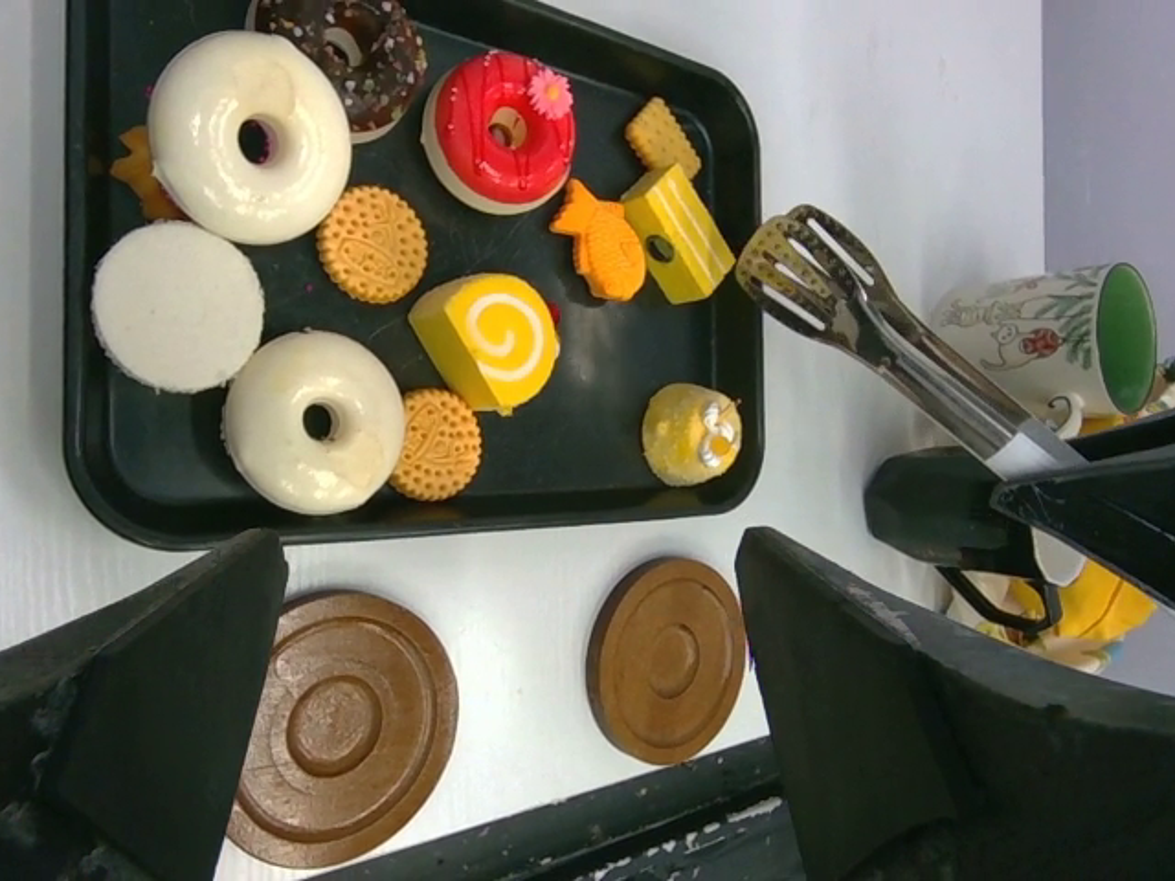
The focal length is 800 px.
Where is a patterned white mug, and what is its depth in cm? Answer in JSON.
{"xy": [1054, 331], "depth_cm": 51.6}
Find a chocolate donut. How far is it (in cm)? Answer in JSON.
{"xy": [358, 35], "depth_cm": 31.1}
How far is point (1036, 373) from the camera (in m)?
0.528
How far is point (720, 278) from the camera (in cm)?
42.0
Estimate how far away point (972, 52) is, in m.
0.630
